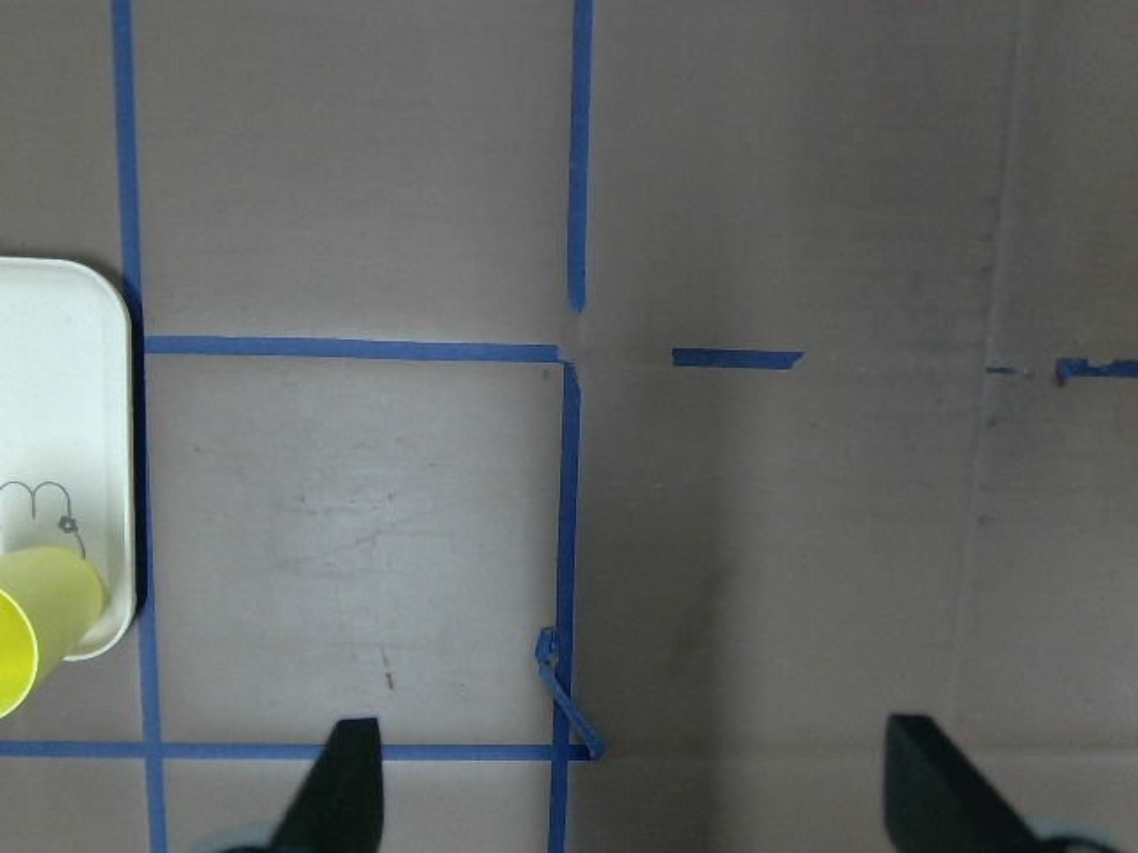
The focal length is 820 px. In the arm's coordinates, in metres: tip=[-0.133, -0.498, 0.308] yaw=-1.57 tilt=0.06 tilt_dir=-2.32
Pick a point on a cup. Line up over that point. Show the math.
Cup: at (54, 596)
Where the gripper would land: (573, 452)
Gap right in the image ~ -0.266 m
Gap up in the image ~ -0.062 m
Image right, in the arm's axes = (cos(yaw), sin(yaw)) = (cos(-1.57), sin(-1.57)) = (0.001, -1.000)
Image up, in the arm's axes = (-sin(yaw), cos(yaw)) = (1.000, 0.001)
Move = gap right * image right + gap up * image up = -0.266 * (0.001, -1.000) + (-0.062) * (1.000, 0.001) = (-0.062, 0.266) m
New position = tip + move = (-0.133, -0.498) + (-0.062, 0.266) = (-0.195, -0.232) m
Length of the move = sqrt((-0.062)**2 + 0.266**2) = 0.273 m
Lined up to begin with (within 0.02 m)? 0.273 >= 0.02, so no
